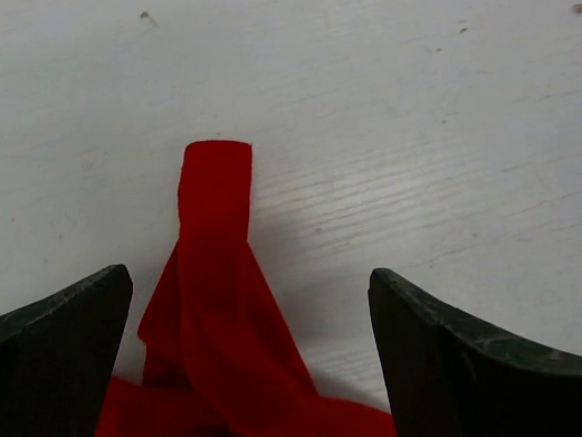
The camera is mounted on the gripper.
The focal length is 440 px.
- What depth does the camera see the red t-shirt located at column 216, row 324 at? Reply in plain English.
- Its depth is about 0.173 m.
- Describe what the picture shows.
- A piece of red fabric lies partly folded on a worn, whitish surface with dark specks, between two black gripper fingers.
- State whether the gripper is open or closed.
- The gripper is open.
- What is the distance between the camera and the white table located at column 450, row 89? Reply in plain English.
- It's 0.212 m away.
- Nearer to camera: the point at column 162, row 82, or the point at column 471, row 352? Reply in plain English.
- That would be the point at column 471, row 352.
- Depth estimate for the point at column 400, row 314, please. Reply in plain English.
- Around 0.116 m.
